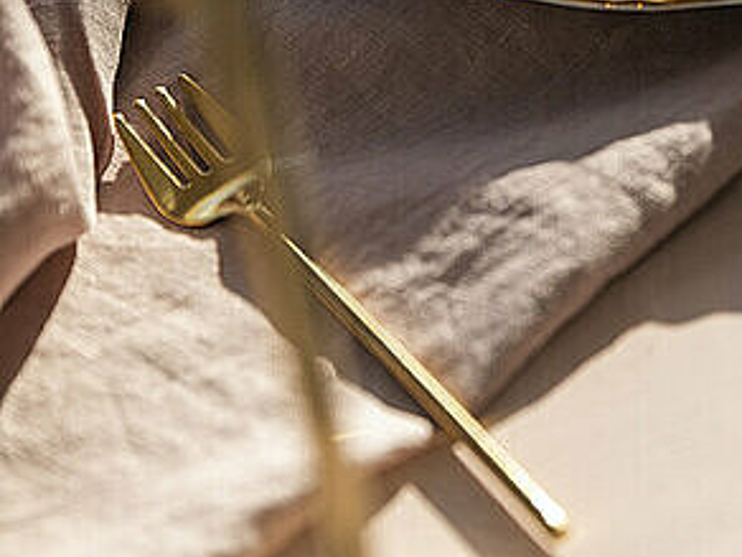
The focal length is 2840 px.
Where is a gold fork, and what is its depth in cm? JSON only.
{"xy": [232, 186], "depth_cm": 67.5}
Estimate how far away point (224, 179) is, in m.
0.678
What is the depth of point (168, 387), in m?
0.641
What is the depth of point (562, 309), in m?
0.648
